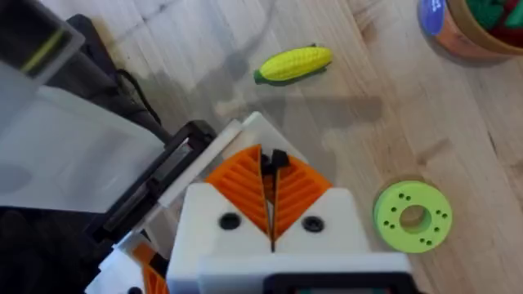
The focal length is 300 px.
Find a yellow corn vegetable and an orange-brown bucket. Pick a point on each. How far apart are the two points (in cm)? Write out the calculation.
Yellow corn vegetable: pixel (295, 63), depth ≈ 33.2 cm
Orange-brown bucket: pixel (479, 29), depth ≈ 25.5 cm
Difference in the image plane ≈ 15.0 cm
Depth difference = 33.2 - 25.5 = 7.7 cm
Total distance = √(difference in the image plane² + depth difference²) = √(15.0² + 7.7²) = 16.9 cm
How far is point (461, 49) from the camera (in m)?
0.307
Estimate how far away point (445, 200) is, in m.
0.355
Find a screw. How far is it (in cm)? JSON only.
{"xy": [279, 159], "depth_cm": 18.0}
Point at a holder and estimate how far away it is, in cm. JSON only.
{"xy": [248, 129], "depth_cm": 19.7}
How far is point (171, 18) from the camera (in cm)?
36.3
